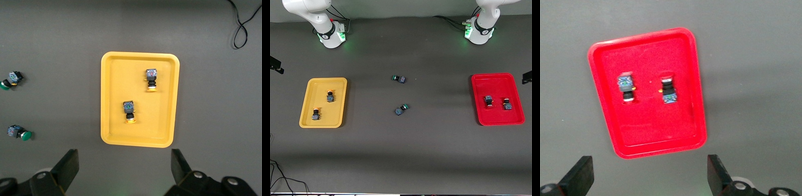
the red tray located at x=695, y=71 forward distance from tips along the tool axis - 339mm
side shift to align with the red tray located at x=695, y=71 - 89mm right
